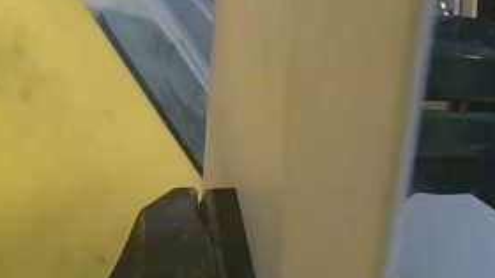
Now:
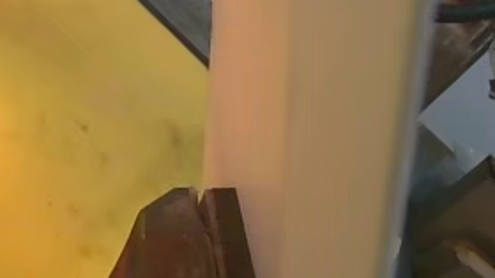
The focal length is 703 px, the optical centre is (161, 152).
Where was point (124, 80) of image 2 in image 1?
[141, 204]
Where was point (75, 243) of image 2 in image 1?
out of view
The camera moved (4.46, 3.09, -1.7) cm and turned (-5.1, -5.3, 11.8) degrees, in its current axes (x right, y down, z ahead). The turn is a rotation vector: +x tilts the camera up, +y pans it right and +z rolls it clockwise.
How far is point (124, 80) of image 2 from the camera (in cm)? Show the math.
In image 1: (141, 204)
Lens distortion: small
Corrected for the turn = (141, 204) rotated by (5.1, 5.3, -11.8) degrees = (210, 138)
Parallax in x = 210 − 124 = 86 px
Pixels from centre = 210 − 161 = 49 px
Depth = (focal length × move right − pixels from centre × move ahead) ÷ parallax = (703 × 4.46 − 49 × (-1.7)) ÷ 86 = (3135.38 − (-83.3)) ÷ 86 = 3218.68 ÷ 86 = 37.4 cm
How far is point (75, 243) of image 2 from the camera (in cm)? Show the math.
In image 1: out of view, so can't triangulate
Depth by eye ≈ 25.8 cm
